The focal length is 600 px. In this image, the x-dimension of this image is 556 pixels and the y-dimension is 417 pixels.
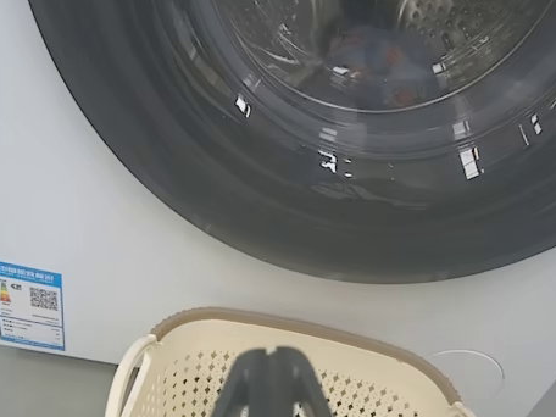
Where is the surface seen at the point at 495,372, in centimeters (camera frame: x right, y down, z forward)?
(22.4, 17.0, 59.8)

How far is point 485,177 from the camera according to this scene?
1.478 ft

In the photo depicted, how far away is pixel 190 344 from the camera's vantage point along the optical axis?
55.0 cm

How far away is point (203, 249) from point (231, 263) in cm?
2.9

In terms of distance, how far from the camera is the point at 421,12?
17.80 inches

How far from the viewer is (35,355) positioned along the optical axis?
24.85 inches

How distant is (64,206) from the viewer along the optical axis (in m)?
0.51

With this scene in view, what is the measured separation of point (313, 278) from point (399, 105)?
0.17 metres

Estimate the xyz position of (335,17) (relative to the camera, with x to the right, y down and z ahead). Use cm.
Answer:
(4.4, -14.2, 45.8)

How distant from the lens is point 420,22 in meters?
0.46

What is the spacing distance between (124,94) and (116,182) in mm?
97

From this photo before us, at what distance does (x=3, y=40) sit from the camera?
1.429 feet

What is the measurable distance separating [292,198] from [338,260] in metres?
0.07

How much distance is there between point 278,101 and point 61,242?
9.18 inches

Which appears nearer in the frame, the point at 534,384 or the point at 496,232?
the point at 496,232

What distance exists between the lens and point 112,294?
0.56 m

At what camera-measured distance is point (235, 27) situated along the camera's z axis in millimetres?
450

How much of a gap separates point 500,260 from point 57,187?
0.36m

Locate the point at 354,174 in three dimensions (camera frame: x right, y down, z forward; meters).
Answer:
(0.059, -0.025, 0.459)
